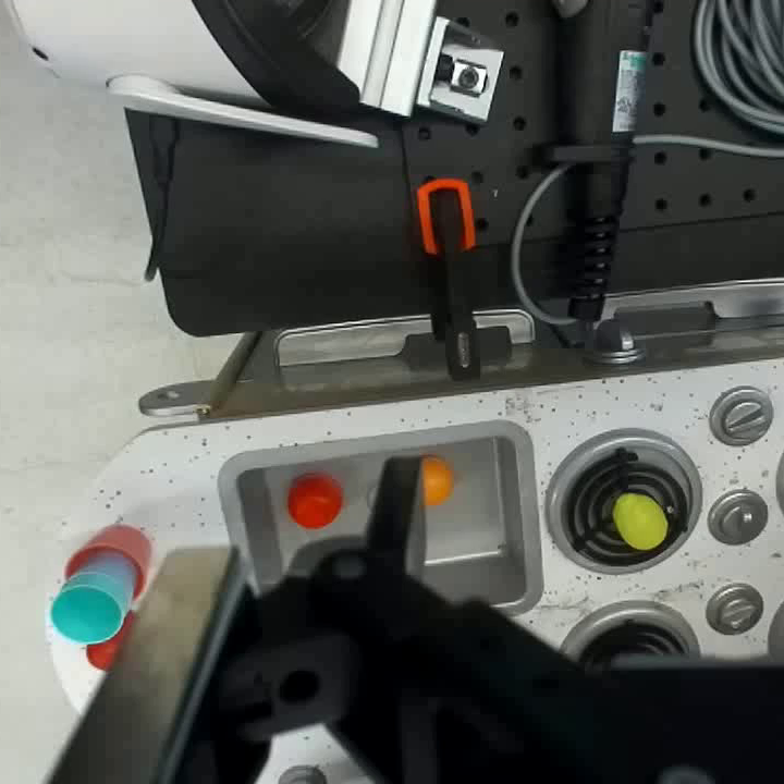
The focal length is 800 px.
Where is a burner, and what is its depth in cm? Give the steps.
Position in the image: (629, 461)
Edges: (552, 536), (692, 466)
Size in the image = √((692 - 552)² + (536 - 466)²) = 157 px
Physical size ≈ 13.4 cm
Distance = focal length × physical size / size in the image = 800 × 13.4 / 157 = 68.3 cm
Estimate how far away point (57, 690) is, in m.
1.278
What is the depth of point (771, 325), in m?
0.740
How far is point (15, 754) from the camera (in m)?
1.308
